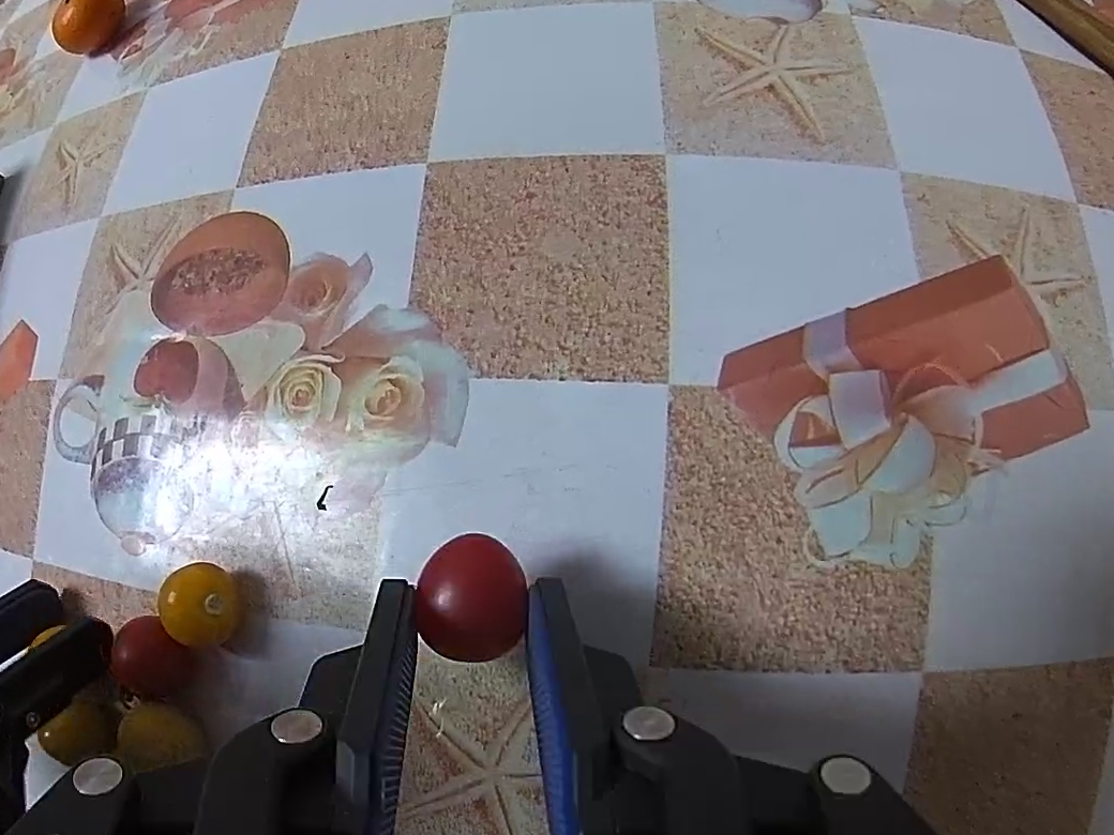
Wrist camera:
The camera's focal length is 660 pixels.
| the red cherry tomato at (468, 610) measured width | 2.0 cm |
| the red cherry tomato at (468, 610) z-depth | 11.5 cm |
